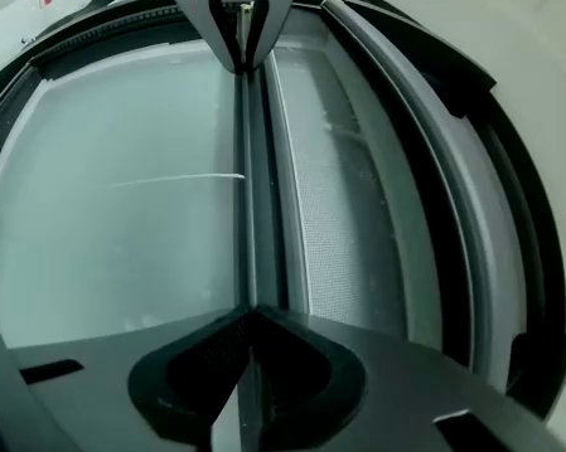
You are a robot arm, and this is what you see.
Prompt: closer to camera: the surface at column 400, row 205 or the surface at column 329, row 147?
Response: The surface at column 400, row 205

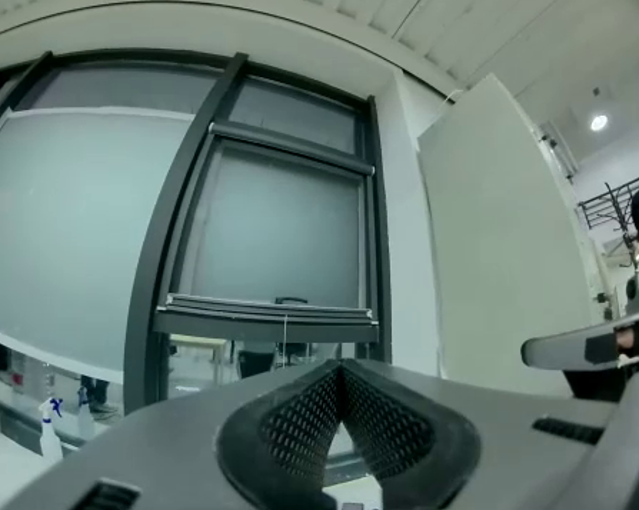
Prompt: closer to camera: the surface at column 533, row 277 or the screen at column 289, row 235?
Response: The surface at column 533, row 277

